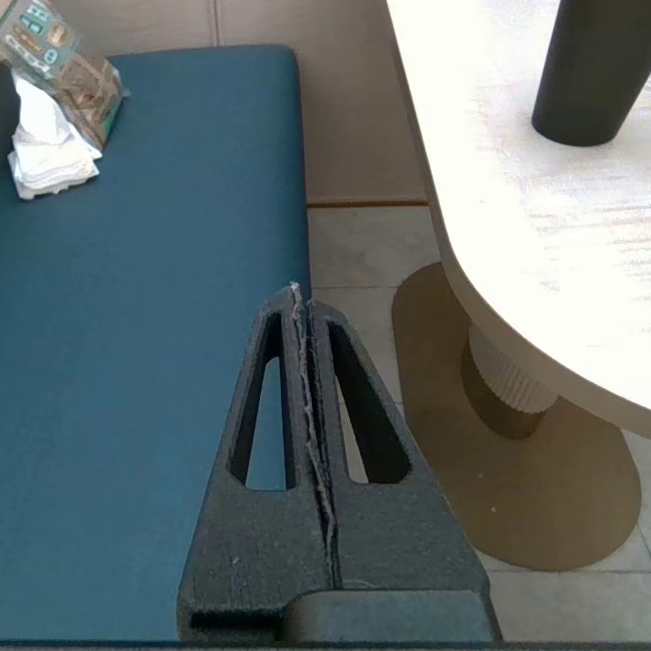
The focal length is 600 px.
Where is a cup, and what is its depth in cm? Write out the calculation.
Location: (596, 73)
Opposite edges: (547, 52), (649, 78)
Size in pixels = √((649 - 547)² + (78 - 52)²) = 105 px
Actual size ≈ 6.7 cm
Depth = focal length · actual size / size in pixels = 600 · 6.7 / 105 = 38.3 cm
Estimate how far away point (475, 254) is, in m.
0.36
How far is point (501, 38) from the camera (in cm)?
56.3
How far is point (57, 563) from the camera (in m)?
0.52
